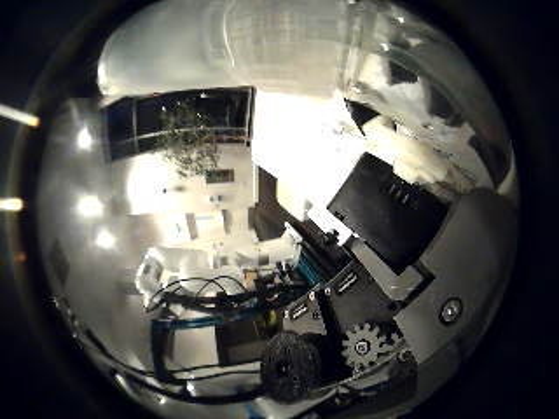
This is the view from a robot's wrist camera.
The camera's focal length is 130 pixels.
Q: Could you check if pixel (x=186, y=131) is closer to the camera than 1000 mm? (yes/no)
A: no
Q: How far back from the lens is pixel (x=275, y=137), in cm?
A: Looks like 79.7 cm.
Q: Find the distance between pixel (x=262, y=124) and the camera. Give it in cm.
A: Pixel (x=262, y=124) sits about 99.3 cm away.
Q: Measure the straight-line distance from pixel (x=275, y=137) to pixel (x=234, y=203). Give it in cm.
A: Straight line: 291.7 cm.
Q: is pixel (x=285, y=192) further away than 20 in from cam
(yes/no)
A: yes
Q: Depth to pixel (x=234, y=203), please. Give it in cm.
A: 345.8 cm, roughly.
